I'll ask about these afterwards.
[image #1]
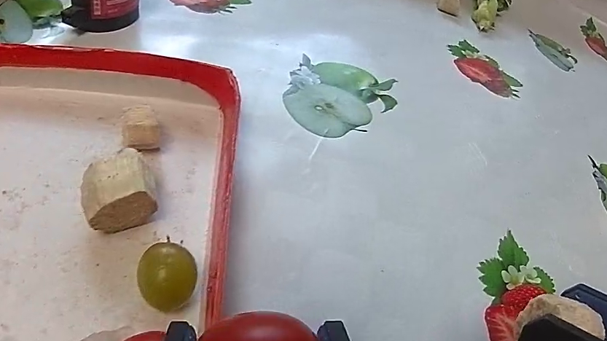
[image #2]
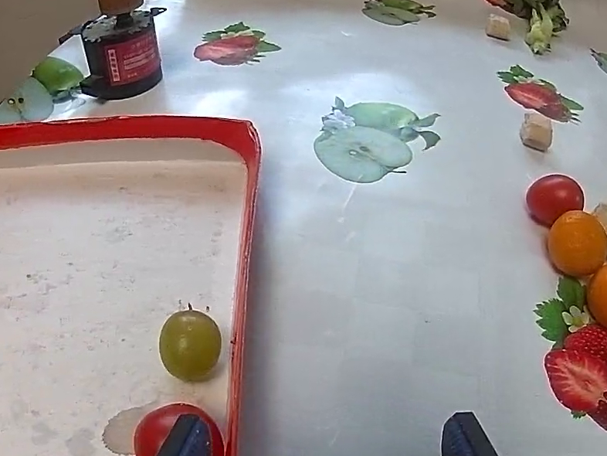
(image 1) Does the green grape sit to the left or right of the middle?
left

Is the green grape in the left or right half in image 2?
left

